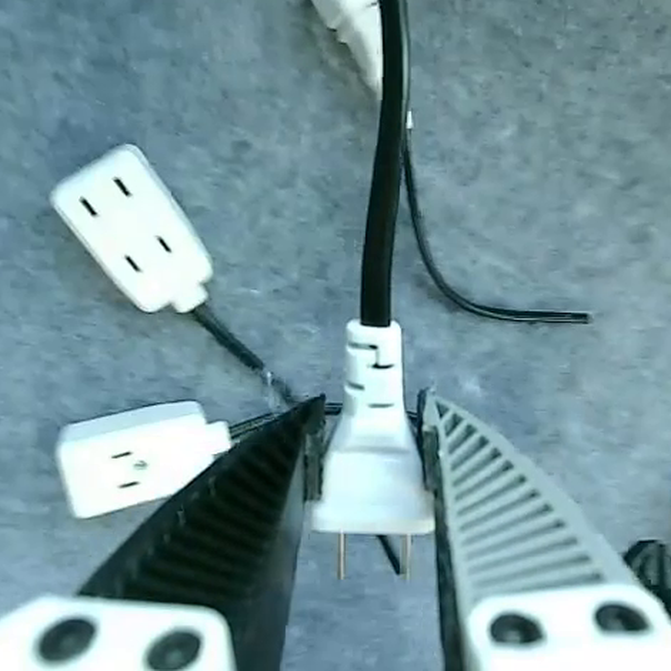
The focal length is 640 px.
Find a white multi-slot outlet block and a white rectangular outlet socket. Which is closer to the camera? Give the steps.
White multi-slot outlet block: at (134, 226), depth: about 20.6 cm
White rectangular outlet socket: at (134, 456), depth: about 23.0 cm
Comparison: 20.6 < 23.0
Answer: white multi-slot outlet block
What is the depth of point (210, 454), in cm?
23.8
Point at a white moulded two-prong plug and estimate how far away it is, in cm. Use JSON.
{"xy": [373, 471], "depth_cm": 12.3}
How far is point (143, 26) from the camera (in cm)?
20.9
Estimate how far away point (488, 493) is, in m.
0.101
